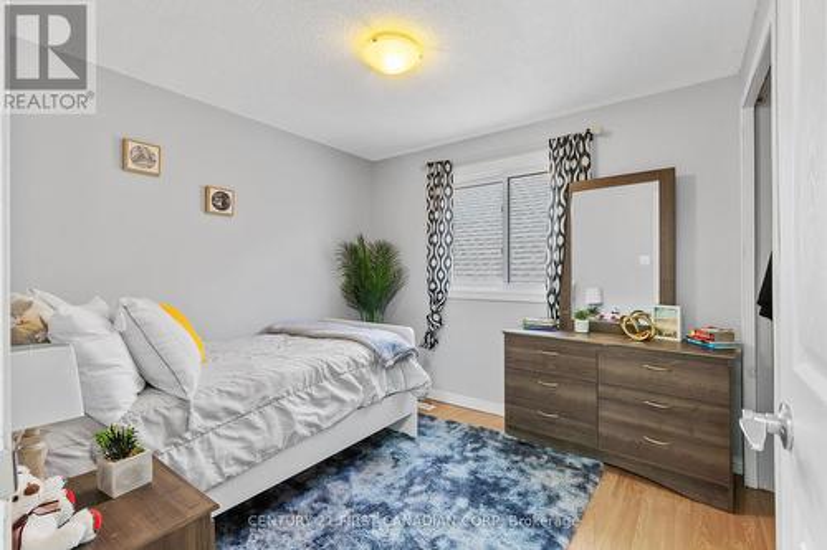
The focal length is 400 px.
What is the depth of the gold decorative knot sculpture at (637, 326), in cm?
255.3
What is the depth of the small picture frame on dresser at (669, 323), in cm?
245.1
